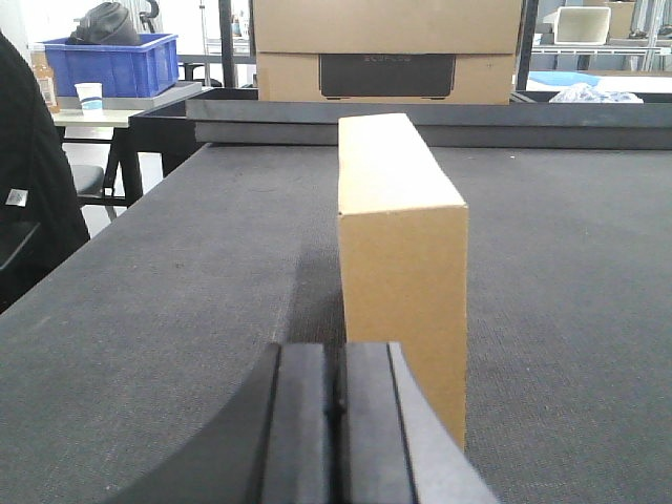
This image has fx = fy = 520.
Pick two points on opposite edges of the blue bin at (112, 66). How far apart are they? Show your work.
True span ≈ 43.6 cm
Edge pixels: (52, 69), (177, 64)
Span in pixels = √((177 − 52)² + (69 − 64)²) = 125 px
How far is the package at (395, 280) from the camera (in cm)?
22.8
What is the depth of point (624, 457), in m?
0.294
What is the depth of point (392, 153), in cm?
30.5
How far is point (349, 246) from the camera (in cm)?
22.1
